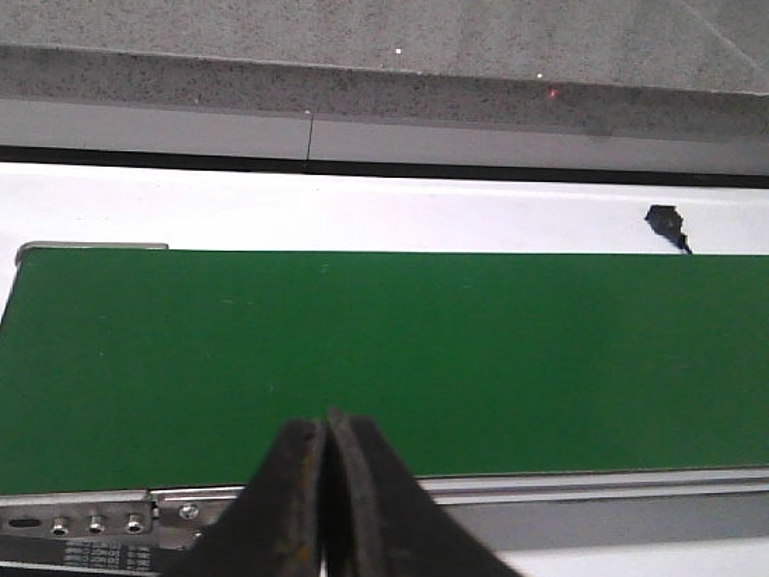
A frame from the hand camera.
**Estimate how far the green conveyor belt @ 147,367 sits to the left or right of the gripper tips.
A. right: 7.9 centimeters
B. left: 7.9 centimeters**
B

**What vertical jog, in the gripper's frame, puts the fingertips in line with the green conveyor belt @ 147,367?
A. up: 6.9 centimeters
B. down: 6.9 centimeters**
B

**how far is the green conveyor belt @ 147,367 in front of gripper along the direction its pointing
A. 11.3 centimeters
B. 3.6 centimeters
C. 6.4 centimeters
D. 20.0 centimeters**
D

